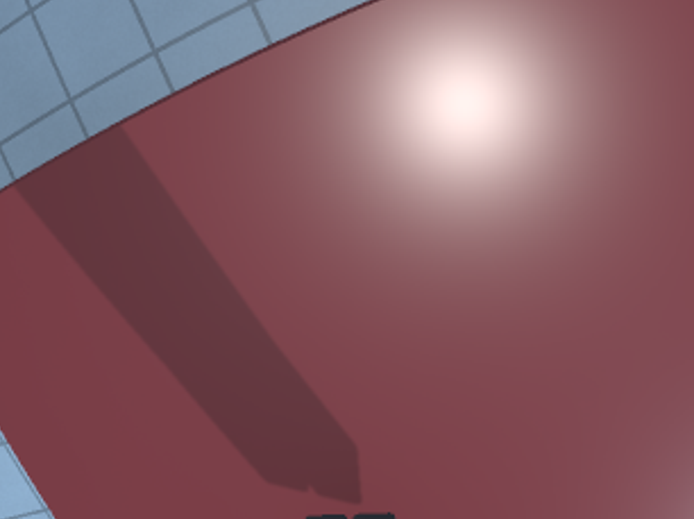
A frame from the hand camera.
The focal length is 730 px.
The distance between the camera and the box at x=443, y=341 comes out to 11.7 cm.
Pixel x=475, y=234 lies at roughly 11.1 cm from the camera.
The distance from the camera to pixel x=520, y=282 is 11.2 cm.
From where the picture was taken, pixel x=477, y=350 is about 11.7 cm away.
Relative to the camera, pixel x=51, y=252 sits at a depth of 12.5 cm.
